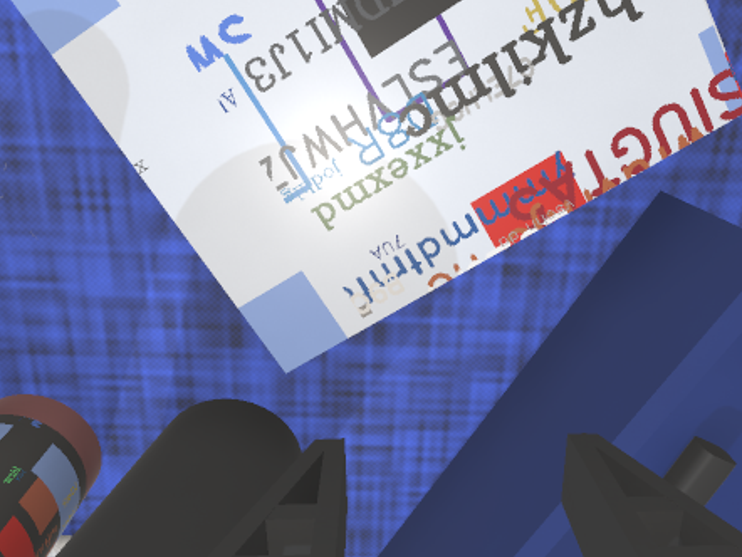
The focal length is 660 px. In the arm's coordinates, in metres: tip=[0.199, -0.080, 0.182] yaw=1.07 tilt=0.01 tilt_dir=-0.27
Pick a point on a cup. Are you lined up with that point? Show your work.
Cup: at (131, 534)
Where the gripper would land: (414, 274)
Gap right in the picture ≈ -0.075 m
Gap up in the picture ≈ -0.047 m
Picture right, in the arm's axes = (cos(yaw), sin(yaw)) = (cos(1.07), sin(1.07)) = (0.480, 0.877)
Picture up, in the arm's axes = (-sin(yaw), cos(yaw)) = (-0.877, 0.480)
Move = gap right * picture right + gap up * picture up = -0.075 * (0.480, 0.877) + (-0.047) * (-0.877, 0.480) = (0.005, -0.088) m
Goal = tip + move = (0.199, -0.080) + (0.005, -0.088) = (0.204, -0.168) m
Distance to move = sqrt(0.005^2 + (-0.088)^2) = 0.088 m
Lined up (within 0.02 m)? 0.088 >= 0.02, so no
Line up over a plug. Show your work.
Plug: at (700, 470)
Where the gripper would land: (414, 274)
Gap right in the picture ≈ 0.107 m
Gap up in the picture ≈ -0.084 m
Picture right, in the arm's axes = (cos(yaw), sin(yaw)) = (cos(1.07), sin(1.07)) = (0.480, 0.877)
Picture up, in the arm's axes = (-sin(yaw), cos(yaw)) = (-0.877, 0.480)
Move = gap right * picture right + gap up * picture up = 0.107 * (0.480, 0.877) + (-0.084) * (-0.877, 0.480) = (0.125, 0.054) m
Goal = tip + move = (0.199, -0.080) + (0.125, 0.054) = (0.324, -0.026) m
Distance to move = sqrt(0.125^2 + 0.054^2) = 0.136 m
Already lined up (within 0.02 m)? 0.136 >= 0.02, so no
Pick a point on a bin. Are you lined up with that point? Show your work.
Bin: at (618, 383)
Where the gripper would land: (414, 274)
Gap right in the picture ≈ 0.056 m
Gap up in the picture ≈ -0.026 m
Picture right, in the arm's axes = (cos(yaw), sin(yaw)) = (cos(1.07), sin(1.07)) = (0.480, 0.877)
Picture up, in the arm's axes = (-sin(yaw), cos(yaw)) = (-0.877, 0.480)
Move = gap right * picture right + gap up * picture up = 0.056 * (0.480, 0.877) + (-0.026) * (-0.877, 0.480) = (0.050, 0.037) m
Goal = tip + move = (0.199, -0.080) + (0.050, 0.037) = (0.249, -0.043) m
Distance to move = sqrt(0.050^2 + 0.037^2) = 0.062 m
Lined up (within 0.02 m)? 0.062 >= 0.02, so no
